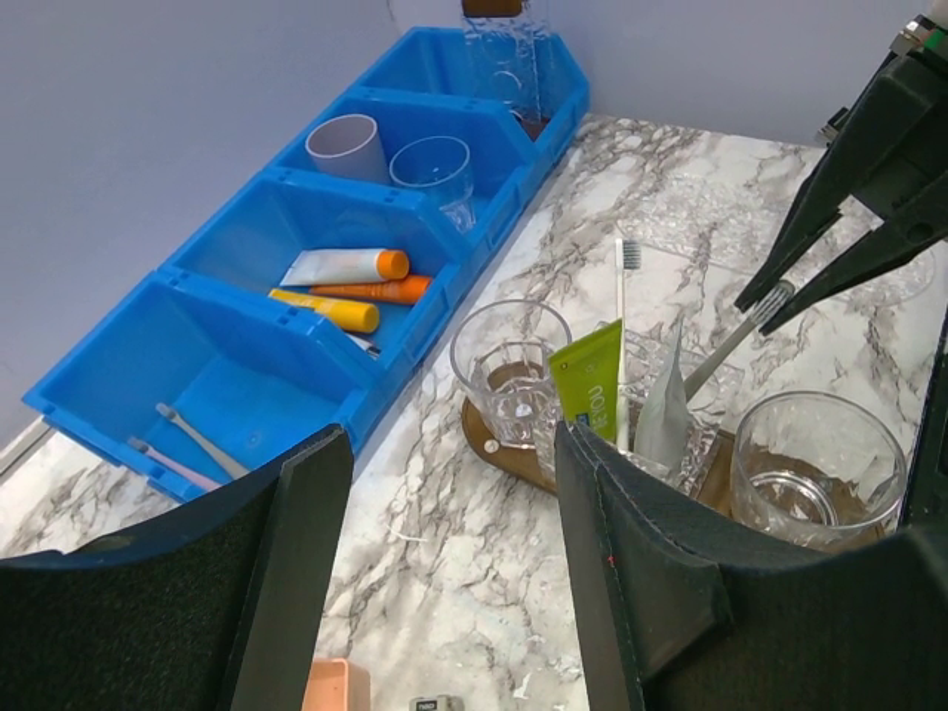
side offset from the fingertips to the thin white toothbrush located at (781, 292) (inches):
right: 6.0
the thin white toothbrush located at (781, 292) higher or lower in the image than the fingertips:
higher
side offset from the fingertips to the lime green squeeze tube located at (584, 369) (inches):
right: 2.6
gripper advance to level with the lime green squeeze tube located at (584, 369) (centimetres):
12.2
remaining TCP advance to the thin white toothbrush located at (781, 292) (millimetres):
118
